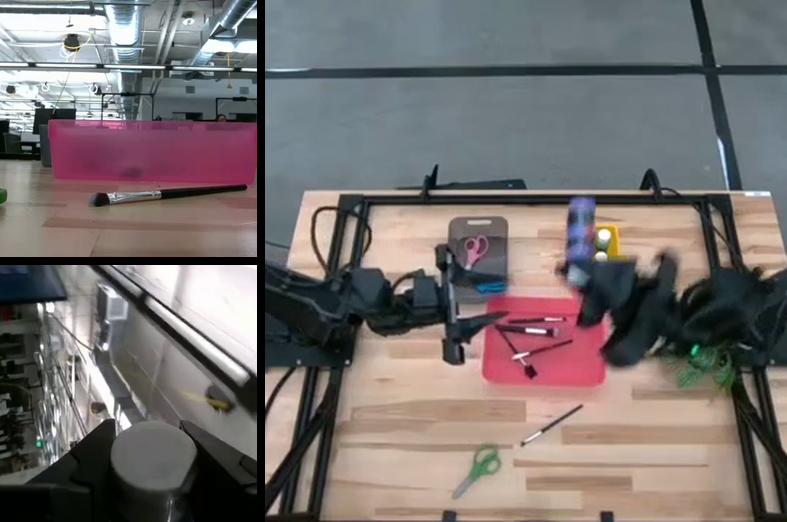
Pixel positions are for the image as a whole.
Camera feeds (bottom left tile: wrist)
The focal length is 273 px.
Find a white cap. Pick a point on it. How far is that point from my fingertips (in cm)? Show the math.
Where the fingertips would meet: pixel (148, 431), depth ≈ 10.9 cm
White cap: pixel (153, 452), depth ≈ 8.4 cm
Forward = object depth - fingertip depth = 8.4 - 10.9 = -2.5 cm
Right of the fingertips ≈ -0.1 cm
Down from the fingertips ≈ 0.2 cm
Total distance = √(forward² + right² + down²) = √((-2.5)² + (-0.1)² + 0.2²) = 2.5 cm
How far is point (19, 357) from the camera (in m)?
5.272
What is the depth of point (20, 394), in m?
5.346
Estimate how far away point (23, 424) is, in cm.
532.9
